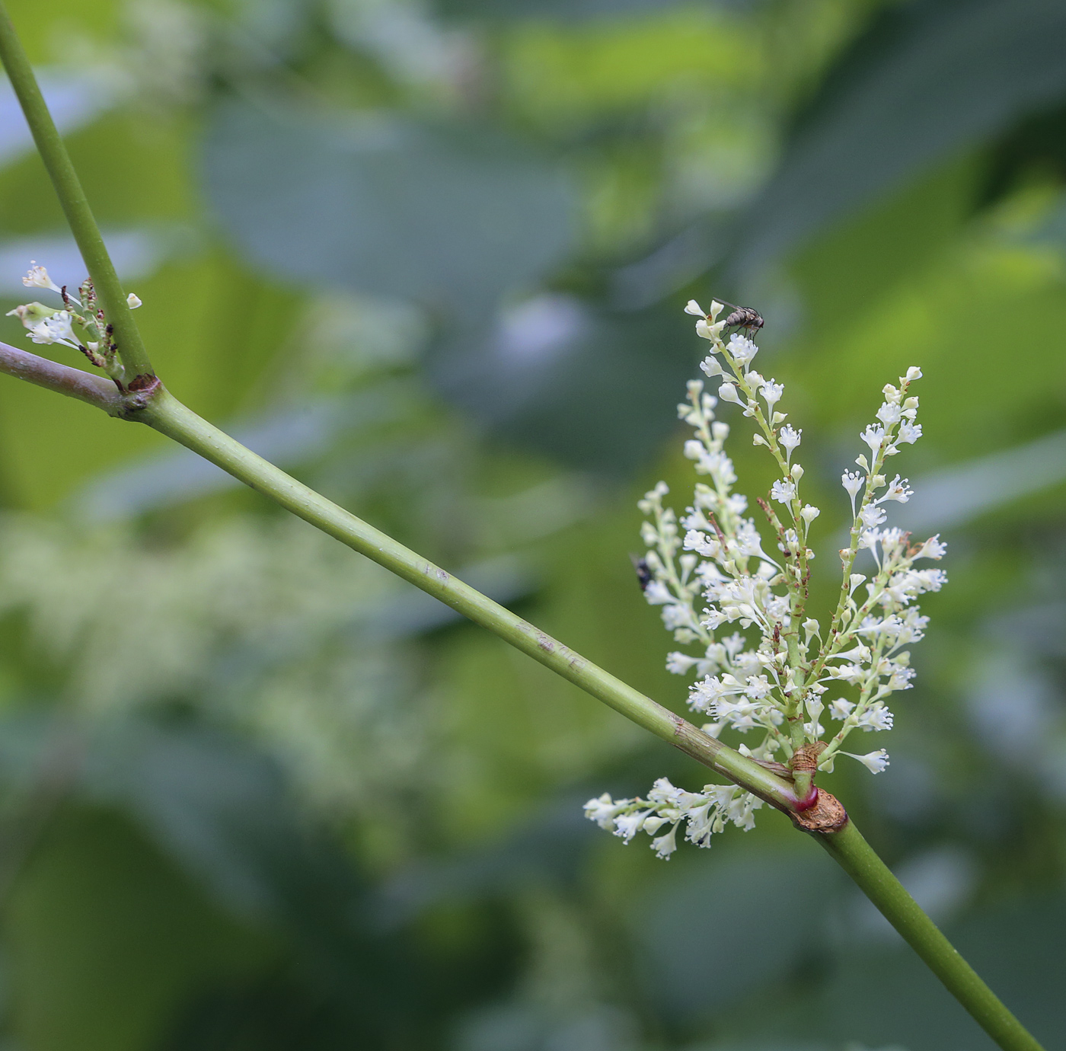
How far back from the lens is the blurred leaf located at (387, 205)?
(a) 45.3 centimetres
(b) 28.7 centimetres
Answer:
a
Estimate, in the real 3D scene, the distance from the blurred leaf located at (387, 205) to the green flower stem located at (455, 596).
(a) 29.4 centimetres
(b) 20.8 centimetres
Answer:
a
